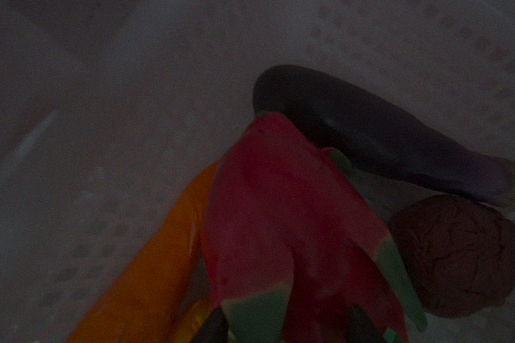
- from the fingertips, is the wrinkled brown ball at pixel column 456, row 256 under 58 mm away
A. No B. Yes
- A
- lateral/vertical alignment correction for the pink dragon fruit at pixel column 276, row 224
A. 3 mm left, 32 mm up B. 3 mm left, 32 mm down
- A
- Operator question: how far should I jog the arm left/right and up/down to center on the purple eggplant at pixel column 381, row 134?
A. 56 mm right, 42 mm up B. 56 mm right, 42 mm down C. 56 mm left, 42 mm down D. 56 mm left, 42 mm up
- A
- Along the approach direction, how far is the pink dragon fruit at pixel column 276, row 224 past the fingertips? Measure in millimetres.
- 12 mm
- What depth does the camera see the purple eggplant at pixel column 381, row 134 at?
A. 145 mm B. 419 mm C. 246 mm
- A
